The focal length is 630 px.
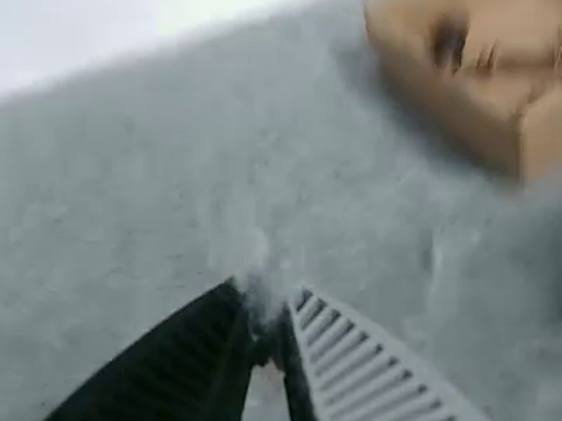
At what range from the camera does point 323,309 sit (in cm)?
11.5

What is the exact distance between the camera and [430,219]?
32.0cm

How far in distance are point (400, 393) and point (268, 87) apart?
1.155 feet

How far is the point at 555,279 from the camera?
0.280 meters

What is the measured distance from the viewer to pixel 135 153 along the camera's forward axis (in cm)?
42.3

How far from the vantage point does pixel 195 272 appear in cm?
34.4

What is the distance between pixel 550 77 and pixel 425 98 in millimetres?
70

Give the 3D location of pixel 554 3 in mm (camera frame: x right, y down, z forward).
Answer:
(173, -130, 392)

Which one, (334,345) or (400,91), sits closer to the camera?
(334,345)

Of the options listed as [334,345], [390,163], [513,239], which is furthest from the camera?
[390,163]

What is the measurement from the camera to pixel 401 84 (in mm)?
389

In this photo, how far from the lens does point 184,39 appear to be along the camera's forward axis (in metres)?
0.492

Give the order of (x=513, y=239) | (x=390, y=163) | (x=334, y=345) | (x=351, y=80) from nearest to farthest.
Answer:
(x=334, y=345) → (x=513, y=239) → (x=390, y=163) → (x=351, y=80)

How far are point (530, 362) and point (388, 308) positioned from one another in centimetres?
6.5

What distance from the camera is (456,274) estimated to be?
0.296 meters

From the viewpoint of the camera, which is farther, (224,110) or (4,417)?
(224,110)

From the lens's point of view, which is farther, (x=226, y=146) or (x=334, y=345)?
(x=226, y=146)

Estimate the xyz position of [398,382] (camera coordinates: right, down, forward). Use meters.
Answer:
(0.017, 0.025, 0.094)

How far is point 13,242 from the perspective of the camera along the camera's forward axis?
404mm

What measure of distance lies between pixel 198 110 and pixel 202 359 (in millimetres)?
343

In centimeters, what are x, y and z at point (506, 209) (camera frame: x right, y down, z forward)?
(11.1, 0.0, 31.0)

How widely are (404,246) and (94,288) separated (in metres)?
0.174
